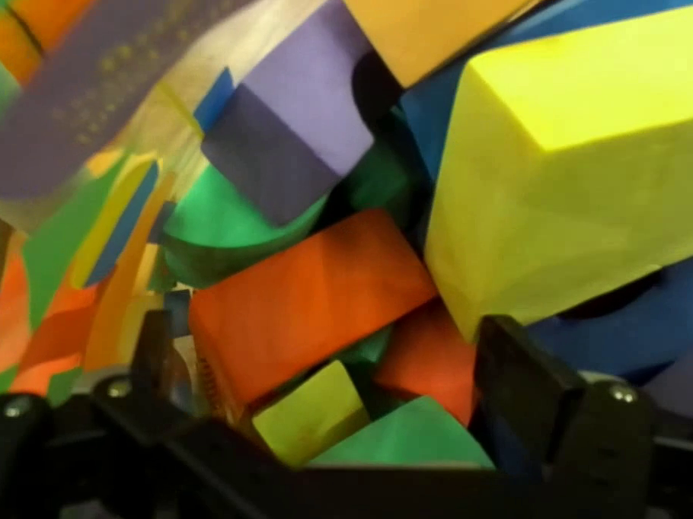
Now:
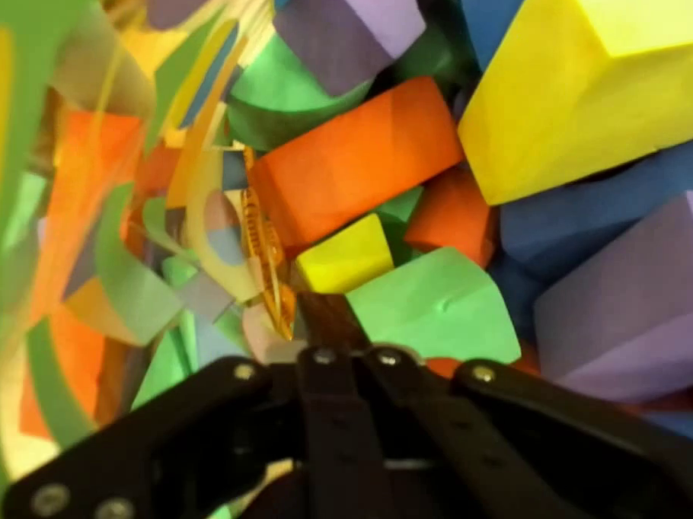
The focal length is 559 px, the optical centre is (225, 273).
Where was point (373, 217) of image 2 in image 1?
[337, 365]
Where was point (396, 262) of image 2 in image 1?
[372, 415]
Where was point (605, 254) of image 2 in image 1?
hidden
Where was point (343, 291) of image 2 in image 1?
[311, 456]
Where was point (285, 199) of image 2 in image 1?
[223, 348]
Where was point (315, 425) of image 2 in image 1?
on the gripper
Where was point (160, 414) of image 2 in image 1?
on the gripper
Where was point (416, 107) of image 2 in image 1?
[375, 234]
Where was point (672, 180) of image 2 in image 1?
[689, 314]
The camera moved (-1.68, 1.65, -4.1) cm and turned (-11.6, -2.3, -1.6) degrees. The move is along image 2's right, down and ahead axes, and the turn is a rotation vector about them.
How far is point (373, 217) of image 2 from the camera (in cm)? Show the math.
Match in image 1: (337, 365)
Lens distortion: small
Corrected for the turn = (337, 365) rotated by (11.6, 2.3, 1.6) degrees = (358, 255)
Disparity in y = 255 - 217 = 38 px
Pixels from centre = 255 - 273 = -18 px
Depth = (focal length * move down - pixels from centre * move ahead) / disparity = (559 * 1.65 - (-18) * (-4.1)) / 38 = (922.35 - 73.8) / 38 = 848.55 / 38 = 22.3 cm
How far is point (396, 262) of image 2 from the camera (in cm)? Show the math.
Match in image 1: (372, 415)
Lens distortion: small
Corrected for the turn = (372, 415) rotated by (11.6, 2.3, 1.6) degrees = (389, 304)
Disparity in y = 304 - 262 = 42 px
Pixels from centre = 304 - 273 = 31 px
Depth = (focal length * move down - pixels from centre * move ahead) / disparity = (559 * 1.65 - 31 * (-4.1)) / 42 = (922.35 - (-127.1)) / 42 = 1049.45 / 42 = 25.0 cm
